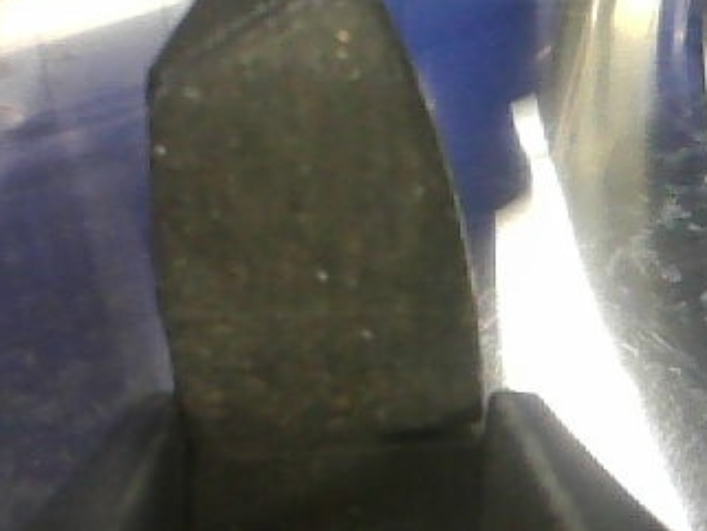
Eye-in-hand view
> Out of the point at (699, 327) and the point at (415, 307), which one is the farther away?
the point at (699, 327)
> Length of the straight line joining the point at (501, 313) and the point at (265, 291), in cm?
34.6cm
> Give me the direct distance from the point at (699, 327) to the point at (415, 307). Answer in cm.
36.9cm
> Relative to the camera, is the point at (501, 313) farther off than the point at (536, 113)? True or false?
false
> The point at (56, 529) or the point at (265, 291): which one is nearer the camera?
the point at (56, 529)
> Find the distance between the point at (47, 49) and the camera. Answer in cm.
56.2cm
